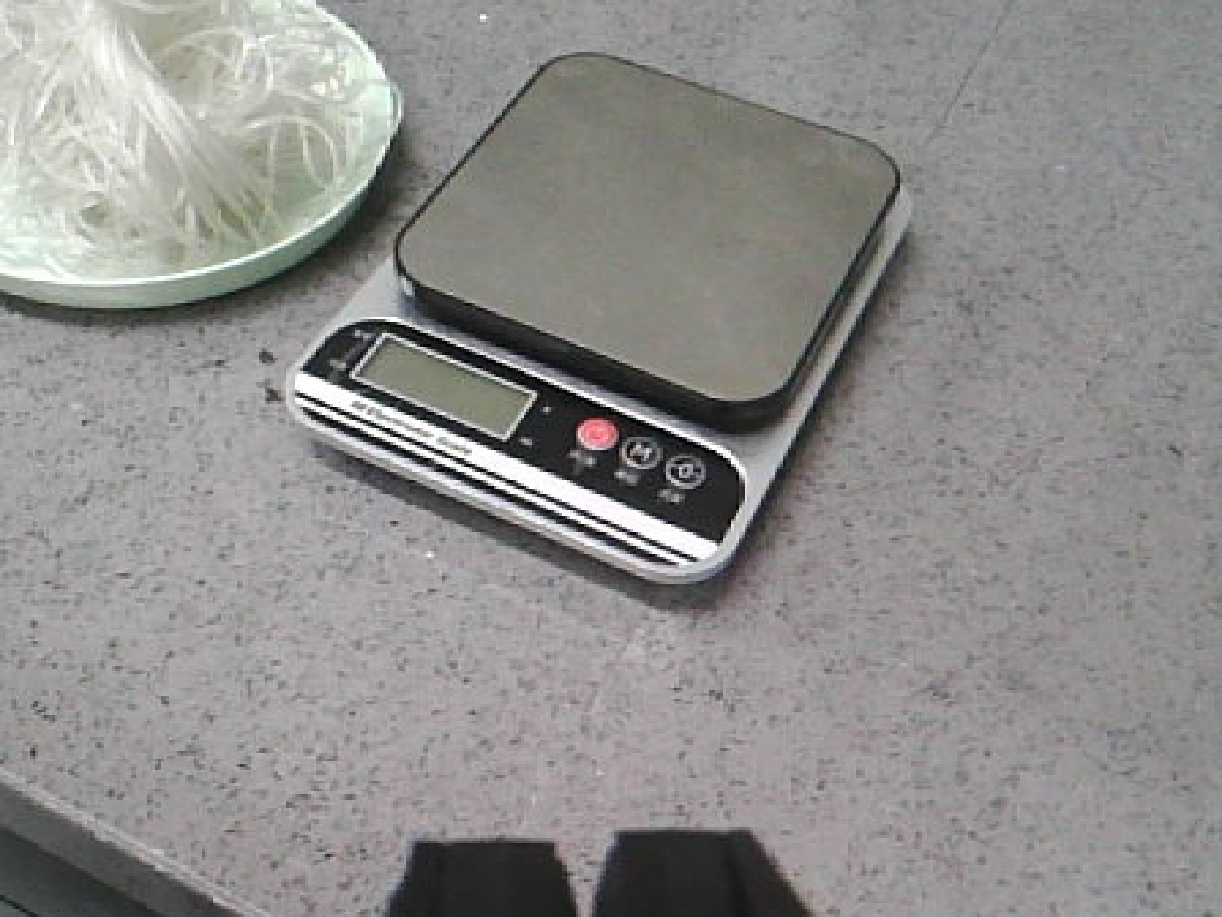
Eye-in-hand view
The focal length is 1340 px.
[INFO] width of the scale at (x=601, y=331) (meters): 0.140
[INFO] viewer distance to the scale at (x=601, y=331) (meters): 0.410
